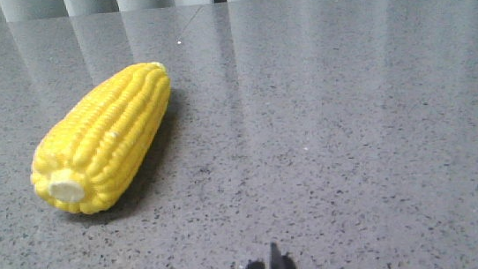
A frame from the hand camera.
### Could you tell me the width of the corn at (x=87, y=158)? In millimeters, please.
49 millimeters.

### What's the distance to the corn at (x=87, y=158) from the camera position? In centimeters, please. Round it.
22 centimeters.

